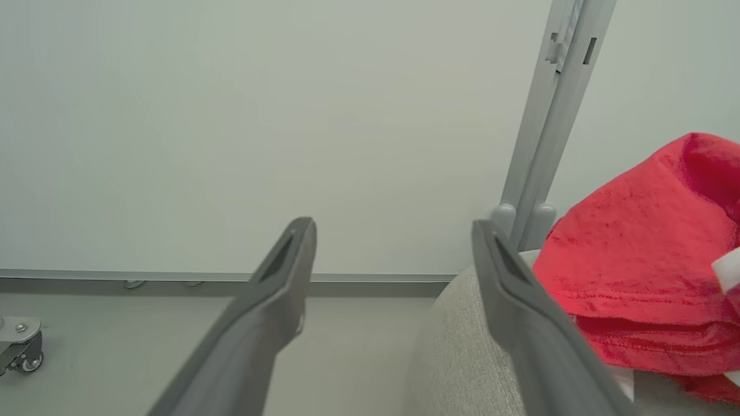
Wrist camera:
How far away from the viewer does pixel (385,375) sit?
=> 63.8 cm
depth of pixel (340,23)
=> 48.9 cm
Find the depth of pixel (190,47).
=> 49.7 cm
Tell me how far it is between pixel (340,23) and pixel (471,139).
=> 24.8 cm
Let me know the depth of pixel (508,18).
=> 49.4 cm
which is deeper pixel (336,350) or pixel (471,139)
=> pixel (336,350)
